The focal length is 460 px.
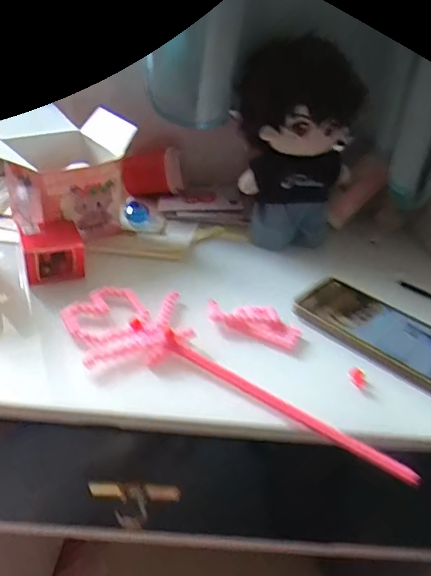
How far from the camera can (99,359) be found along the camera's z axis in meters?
0.355

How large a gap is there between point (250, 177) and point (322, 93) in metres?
0.112

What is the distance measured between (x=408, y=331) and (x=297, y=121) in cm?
23.1

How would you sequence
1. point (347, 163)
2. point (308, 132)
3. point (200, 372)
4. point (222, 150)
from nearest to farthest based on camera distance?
point (200, 372) → point (308, 132) → point (347, 163) → point (222, 150)

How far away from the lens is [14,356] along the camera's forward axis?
498 millimetres

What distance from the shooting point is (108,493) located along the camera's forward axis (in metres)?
0.373

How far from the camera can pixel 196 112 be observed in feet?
1.712

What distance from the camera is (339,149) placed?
1.641 ft

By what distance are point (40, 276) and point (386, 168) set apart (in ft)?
1.271

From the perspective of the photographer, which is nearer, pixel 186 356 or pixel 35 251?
pixel 186 356

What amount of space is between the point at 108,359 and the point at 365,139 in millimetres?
364

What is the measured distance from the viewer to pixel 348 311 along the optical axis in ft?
1.436

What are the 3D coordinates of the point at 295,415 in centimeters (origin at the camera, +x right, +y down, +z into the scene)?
(5.8, 9.3, 33.7)

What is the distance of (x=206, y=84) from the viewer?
49.7 cm

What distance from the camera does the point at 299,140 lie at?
1.530 feet

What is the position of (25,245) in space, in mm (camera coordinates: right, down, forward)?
(-171, -38, 415)

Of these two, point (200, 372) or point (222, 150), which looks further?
point (222, 150)

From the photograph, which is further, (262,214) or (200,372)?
(262,214)

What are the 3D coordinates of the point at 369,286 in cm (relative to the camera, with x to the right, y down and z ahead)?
(18.4, -0.2, 54.7)

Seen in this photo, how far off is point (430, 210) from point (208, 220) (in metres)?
0.274

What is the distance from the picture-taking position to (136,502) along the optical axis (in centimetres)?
37.2

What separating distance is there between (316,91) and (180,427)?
335 millimetres

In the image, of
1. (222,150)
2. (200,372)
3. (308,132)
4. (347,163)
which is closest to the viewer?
(200,372)
